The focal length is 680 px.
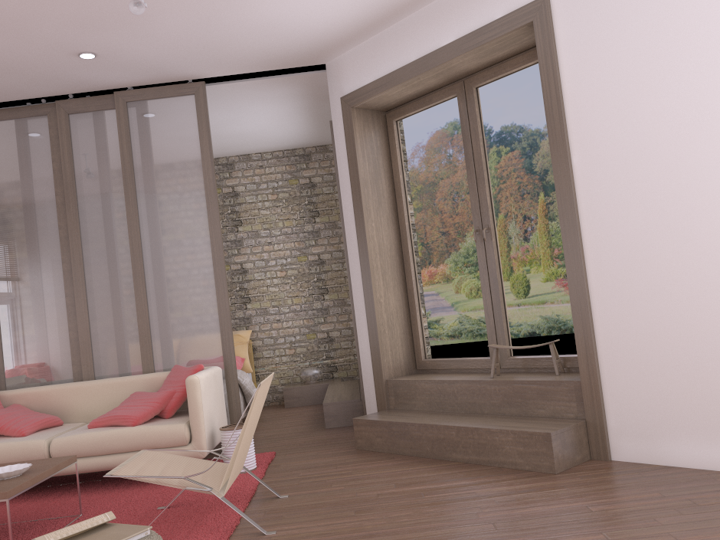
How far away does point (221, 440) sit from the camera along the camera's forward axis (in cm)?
487

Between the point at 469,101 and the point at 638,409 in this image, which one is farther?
the point at 469,101

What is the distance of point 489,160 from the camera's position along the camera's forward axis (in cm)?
513

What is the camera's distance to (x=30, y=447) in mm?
4701

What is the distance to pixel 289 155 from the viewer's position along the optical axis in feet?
28.8

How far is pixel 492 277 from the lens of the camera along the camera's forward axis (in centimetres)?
514

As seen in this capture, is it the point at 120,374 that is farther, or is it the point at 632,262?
the point at 120,374

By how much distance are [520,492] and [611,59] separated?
2.51 metres

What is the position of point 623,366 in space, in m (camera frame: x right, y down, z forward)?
(1.55, 0.57, 4.01)

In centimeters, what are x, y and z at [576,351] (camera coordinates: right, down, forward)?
(148, 56, 466)

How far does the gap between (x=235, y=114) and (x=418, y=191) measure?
8.03 ft

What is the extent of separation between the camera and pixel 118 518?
3.99 meters

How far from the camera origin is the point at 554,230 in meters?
4.75

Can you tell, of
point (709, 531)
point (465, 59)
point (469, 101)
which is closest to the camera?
point (709, 531)

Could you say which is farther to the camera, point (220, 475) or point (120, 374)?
point (120, 374)

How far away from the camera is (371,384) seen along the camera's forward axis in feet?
18.7

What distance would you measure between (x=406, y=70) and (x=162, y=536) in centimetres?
362

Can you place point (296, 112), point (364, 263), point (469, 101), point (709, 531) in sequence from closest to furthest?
point (709, 531) → point (469, 101) → point (364, 263) → point (296, 112)

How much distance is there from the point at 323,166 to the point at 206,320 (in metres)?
3.54

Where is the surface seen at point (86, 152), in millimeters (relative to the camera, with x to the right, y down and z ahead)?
(-2404, -1032, 5954)

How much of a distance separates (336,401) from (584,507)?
3.36m

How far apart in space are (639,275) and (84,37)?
406 centimetres

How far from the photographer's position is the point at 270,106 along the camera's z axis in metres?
6.96
